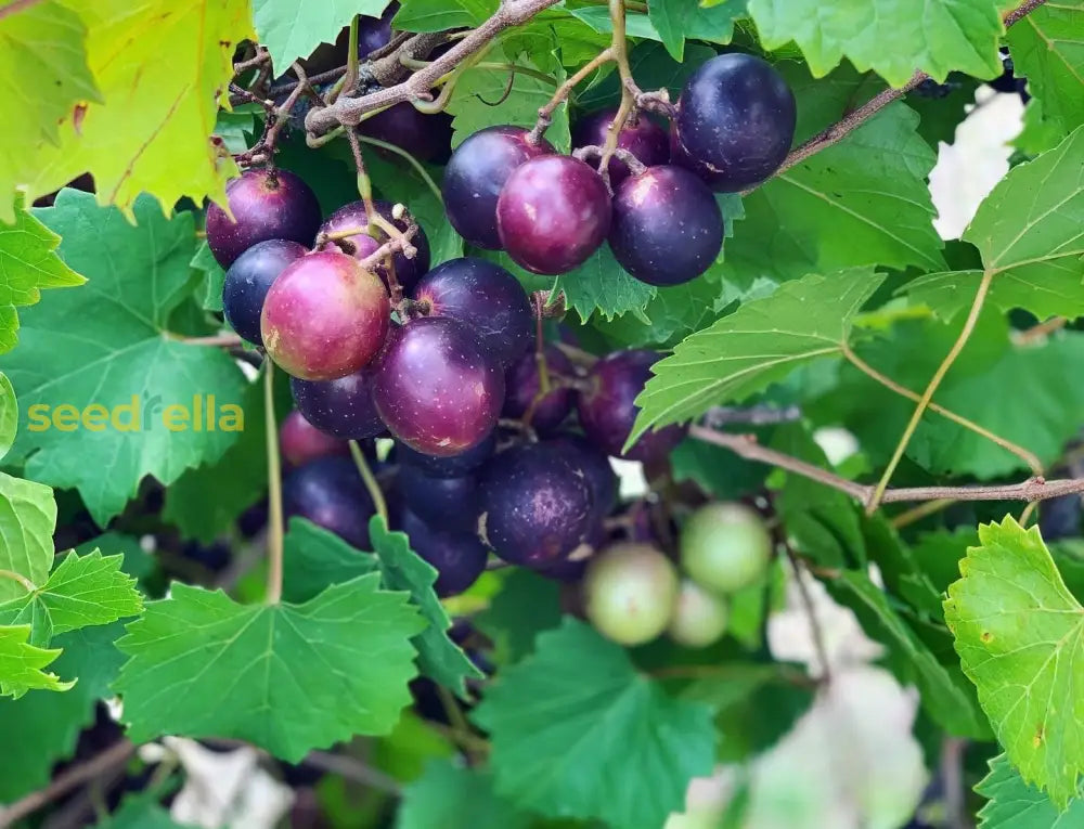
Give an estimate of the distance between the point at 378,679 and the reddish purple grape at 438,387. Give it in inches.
3.8
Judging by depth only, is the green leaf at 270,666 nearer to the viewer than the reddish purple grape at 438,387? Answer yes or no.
No.
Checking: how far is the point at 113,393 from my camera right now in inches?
15.2
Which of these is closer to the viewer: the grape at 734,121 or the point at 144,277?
grape at 734,121
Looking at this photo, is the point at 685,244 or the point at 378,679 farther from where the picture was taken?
point at 378,679
